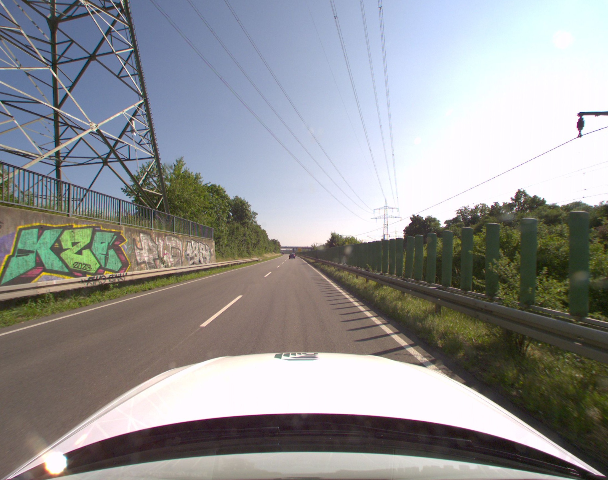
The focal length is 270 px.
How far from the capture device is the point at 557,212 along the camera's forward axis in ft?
136

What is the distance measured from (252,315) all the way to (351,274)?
33.1 ft

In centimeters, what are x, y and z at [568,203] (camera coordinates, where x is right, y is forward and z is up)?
(4109, 4383, 552)

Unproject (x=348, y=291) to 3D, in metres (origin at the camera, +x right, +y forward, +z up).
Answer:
(1.70, 10.39, -1.98)

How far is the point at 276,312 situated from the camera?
21.9ft

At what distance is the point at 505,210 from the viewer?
47.9 metres

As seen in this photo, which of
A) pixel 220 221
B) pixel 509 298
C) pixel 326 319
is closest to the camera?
pixel 509 298

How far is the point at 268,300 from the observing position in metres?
8.41

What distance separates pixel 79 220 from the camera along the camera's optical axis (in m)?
8.63

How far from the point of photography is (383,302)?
7.53 meters

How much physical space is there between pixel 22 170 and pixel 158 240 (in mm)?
7062

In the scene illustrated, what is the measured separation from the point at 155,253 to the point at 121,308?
6811 millimetres

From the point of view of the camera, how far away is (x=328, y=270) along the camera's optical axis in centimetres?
2104

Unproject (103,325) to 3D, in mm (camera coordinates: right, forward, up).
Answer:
(-4345, 5525, -1822)

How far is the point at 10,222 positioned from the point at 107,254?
352 cm

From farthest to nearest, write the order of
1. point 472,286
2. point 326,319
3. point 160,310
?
point 160,310, point 326,319, point 472,286

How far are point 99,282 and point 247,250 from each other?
49.2m

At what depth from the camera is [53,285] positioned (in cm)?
708

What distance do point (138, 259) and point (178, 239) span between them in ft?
14.7

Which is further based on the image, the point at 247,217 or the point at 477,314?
the point at 247,217

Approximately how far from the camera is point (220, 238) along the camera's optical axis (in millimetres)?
35634

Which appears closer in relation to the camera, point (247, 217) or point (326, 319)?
point (326, 319)
